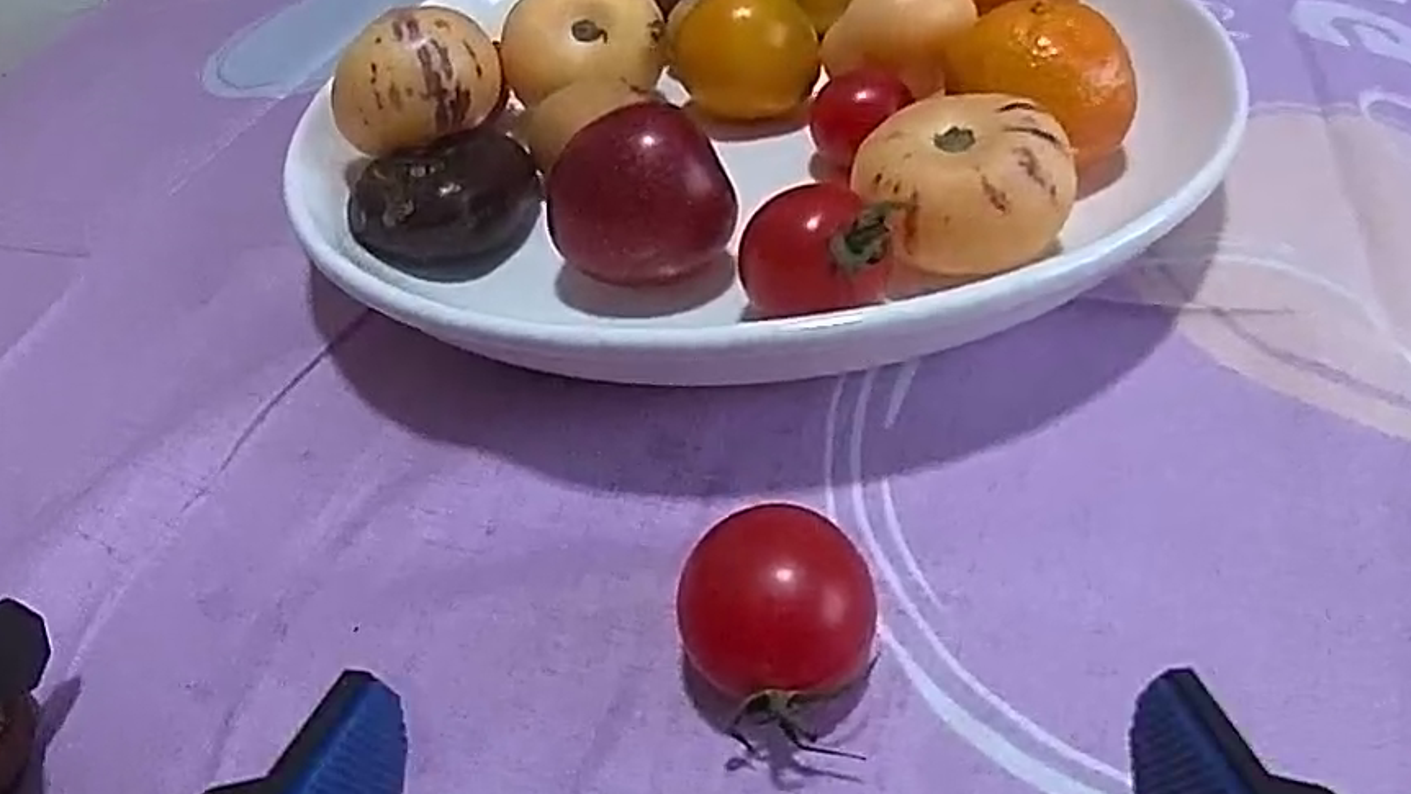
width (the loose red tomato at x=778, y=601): 31 millimetres
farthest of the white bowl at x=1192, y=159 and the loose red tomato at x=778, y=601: the white bowl
